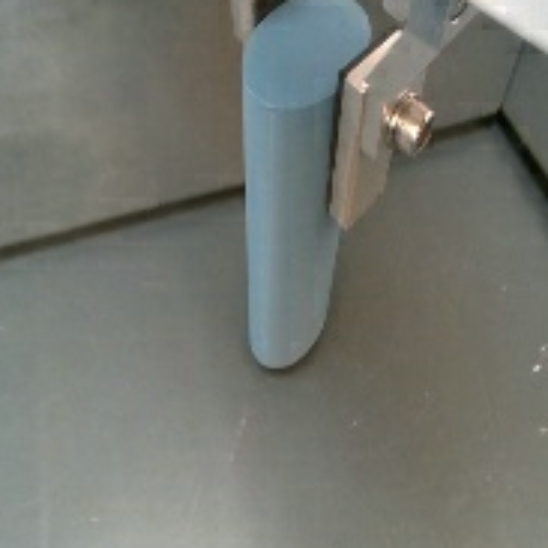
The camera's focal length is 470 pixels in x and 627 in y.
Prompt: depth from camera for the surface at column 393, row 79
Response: around 0.109 metres

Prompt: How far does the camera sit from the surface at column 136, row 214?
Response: around 0.230 metres

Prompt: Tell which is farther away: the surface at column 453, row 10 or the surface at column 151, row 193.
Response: the surface at column 151, row 193

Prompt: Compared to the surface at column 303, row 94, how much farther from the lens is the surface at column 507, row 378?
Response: around 0.081 metres

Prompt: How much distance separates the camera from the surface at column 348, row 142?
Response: around 0.118 metres

